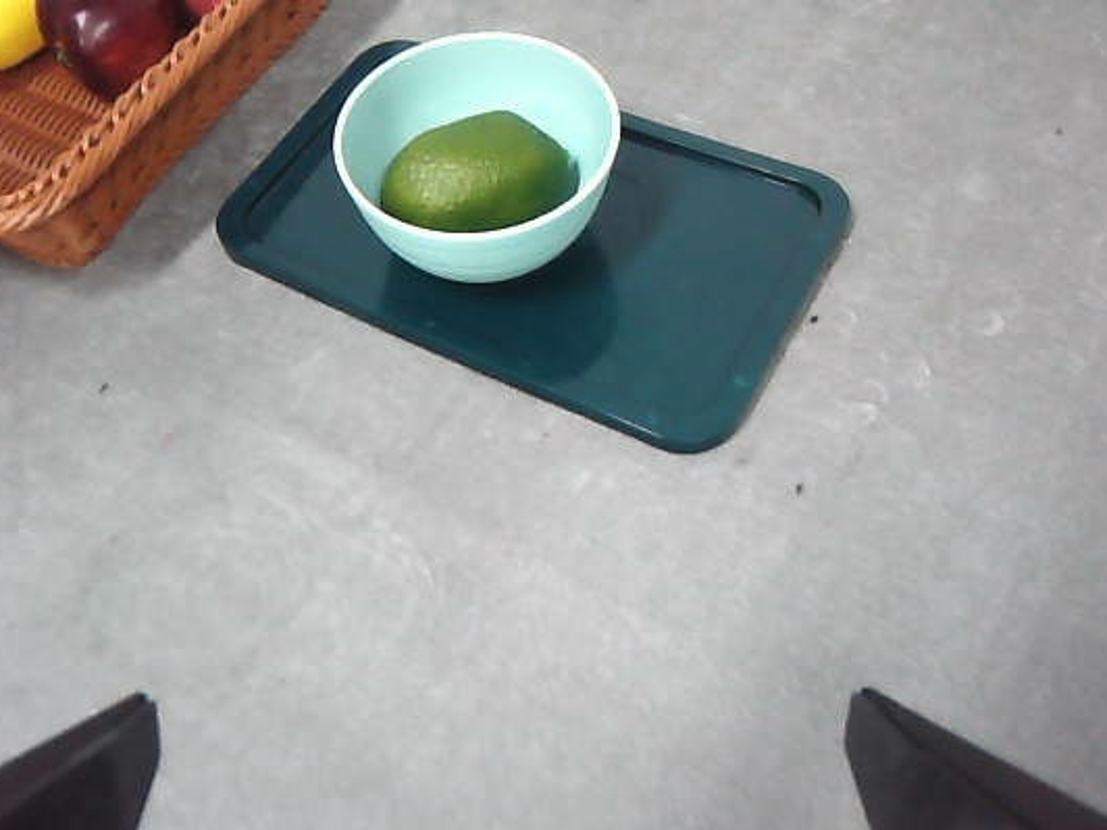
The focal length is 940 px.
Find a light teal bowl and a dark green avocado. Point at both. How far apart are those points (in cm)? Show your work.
Light teal bowl: at (475, 248), depth ≈ 37.6 cm
Dark green avocado: at (479, 171), depth ≈ 39.2 cm
Difference in the image plane ≈ 3.6 cm
Depth difference = 39.2 − 37.6 = 1.6 cm
Distance = √(difference in the image plane² + depth difference²) = √(3.6² + 1.6²) = 3.9 cm
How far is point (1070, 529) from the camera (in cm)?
35.7
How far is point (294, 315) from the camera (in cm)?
43.4
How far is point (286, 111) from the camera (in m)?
0.50
